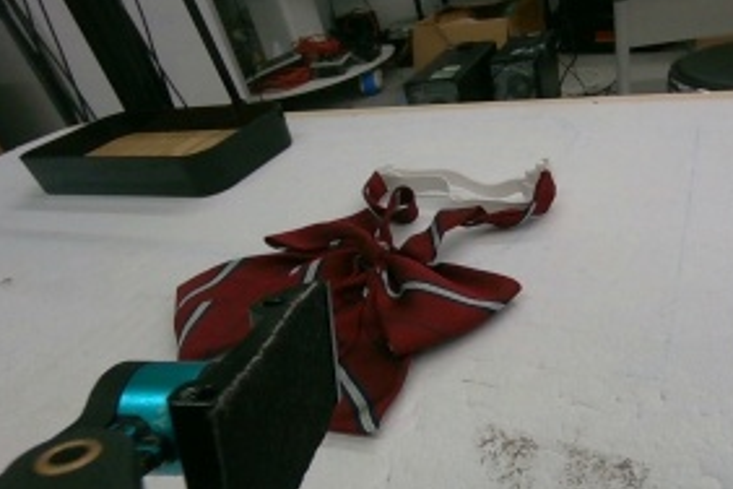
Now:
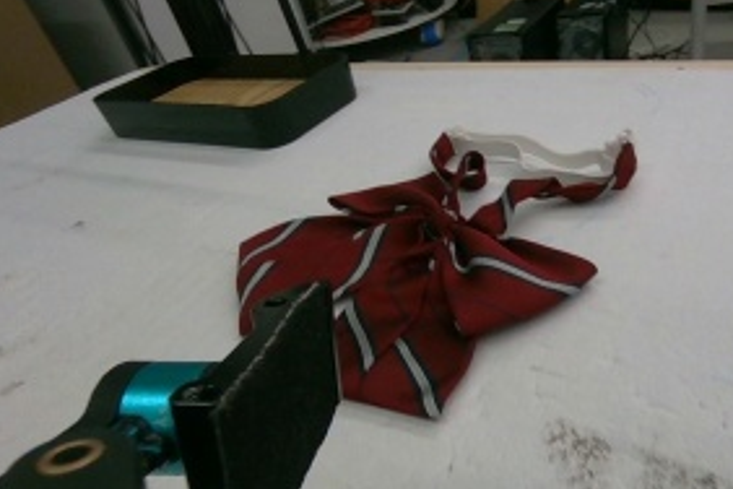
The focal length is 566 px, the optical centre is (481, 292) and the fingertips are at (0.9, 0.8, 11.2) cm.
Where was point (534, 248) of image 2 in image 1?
[462, 271]
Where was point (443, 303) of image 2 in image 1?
[377, 327]
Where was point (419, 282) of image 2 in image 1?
[354, 310]
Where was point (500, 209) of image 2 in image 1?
[429, 237]
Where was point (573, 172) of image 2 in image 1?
[497, 200]
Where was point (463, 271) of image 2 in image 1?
[396, 296]
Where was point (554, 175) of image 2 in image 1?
[480, 204]
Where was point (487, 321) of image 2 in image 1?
[419, 340]
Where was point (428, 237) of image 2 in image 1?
[362, 267]
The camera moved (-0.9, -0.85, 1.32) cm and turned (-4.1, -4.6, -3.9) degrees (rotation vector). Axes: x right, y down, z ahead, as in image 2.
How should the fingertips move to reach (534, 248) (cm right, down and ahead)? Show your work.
Same point in image 1: (462, 271)
Lens distortion: small
With the camera's turn undone = (462, 271) rotated by (4.1, 4.6, 3.9) degrees = (510, 231)
Shift in x = 510 - 534 = -24 px
Pixels from centre = 510 - 481 = 29 px
Depth = (focal length * move right - pixels from centre * move ahead) / shift = (566 * (-0.9) - 29 * 1.32) / (-24) = (-509.4 - 38.28) / (-24) = -547.68 / (-24) = 22.8 cm
Right of the camera = (x - centre x) * depth / focal length = (534 - 481) * 22.8 / 566 = 2.1 cm
Down from the camera = (y - centre y) * depth / focal length = (248 - 292) * 22.8 / 566 = -1.8 cm
From the fingertips = (right, down, depth) - fingertips = (2.1, -1.8, 22.8) - (0.9, 0.8, 11.2) = (1.2, -2.6, 11.6) cm
Is that point where the fingertips would close? no
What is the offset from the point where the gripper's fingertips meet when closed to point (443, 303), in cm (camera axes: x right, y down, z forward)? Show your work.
Same point in image 1: (377, 327)
Lens distortion: small
With the camera's turn undone = (377, 327) rotated by (4.1, 4.6, 3.9) degrees = (423, 281)
Shift in y = 281 - 303 = -22 px
Pixels from centre = 281 - 292 = -11 px
Depth = (focal length * move down - pixels from centre * move ahead) / shift = (566 * (-0.85) - (-11) * 1.32) / (-22) = (-481.1 - (-14.52)) / (-22) = -466.58 / (-22) = 21.2 cm
Right of the camera = (x - centre x) * depth / focal length = (443 - 481) * 21.2 / 566 = -1.4 cm
Down from the camera = (y - centre y) * depth / focal length = (303 - 292) * 21.2 / 566 = 0.4 cm
From the fingertips = (right, down, depth) - fingertips = (-1.4, 0.4, 21.2) - (0.9, 0.8, 11.2) = (-2.3, -0.4, 10.0) cm
Is that point where the fingertips would close? no
